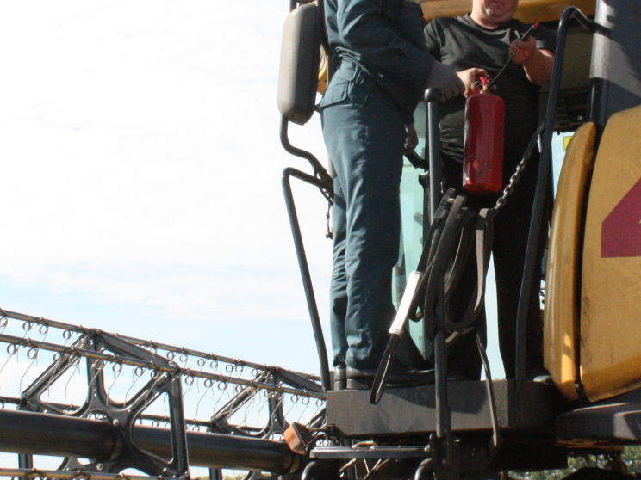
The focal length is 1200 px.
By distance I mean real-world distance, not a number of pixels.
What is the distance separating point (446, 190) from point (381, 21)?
54cm

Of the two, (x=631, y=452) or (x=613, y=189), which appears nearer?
(x=613, y=189)

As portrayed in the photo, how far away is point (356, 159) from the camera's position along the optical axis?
347 cm

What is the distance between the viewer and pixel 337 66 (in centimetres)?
386

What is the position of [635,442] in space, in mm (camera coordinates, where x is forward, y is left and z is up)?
(2866, -752, -485)

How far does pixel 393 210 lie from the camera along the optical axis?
346cm

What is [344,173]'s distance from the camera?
11.6 feet

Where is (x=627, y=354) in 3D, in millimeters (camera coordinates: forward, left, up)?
(2892, -744, -280)

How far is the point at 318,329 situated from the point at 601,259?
3.23 ft

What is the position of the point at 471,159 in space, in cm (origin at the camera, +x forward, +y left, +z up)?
(310, -39, 21)

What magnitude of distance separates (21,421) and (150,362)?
8.95ft

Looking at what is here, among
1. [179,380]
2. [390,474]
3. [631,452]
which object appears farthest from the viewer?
[179,380]

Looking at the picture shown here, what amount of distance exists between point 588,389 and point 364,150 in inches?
37.6

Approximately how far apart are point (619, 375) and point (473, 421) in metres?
0.40

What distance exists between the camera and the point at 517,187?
3.66 m

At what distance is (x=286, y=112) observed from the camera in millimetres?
3480

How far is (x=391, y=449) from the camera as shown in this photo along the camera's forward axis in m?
3.05

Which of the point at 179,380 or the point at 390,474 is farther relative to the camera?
the point at 179,380

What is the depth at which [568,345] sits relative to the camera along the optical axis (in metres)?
3.01

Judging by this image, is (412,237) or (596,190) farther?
(412,237)

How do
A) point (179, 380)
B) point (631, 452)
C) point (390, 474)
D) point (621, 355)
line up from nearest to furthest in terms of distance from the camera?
point (621, 355) → point (390, 474) → point (631, 452) → point (179, 380)

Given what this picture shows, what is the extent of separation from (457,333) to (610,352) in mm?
436

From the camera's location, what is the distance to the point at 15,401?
33.7 feet
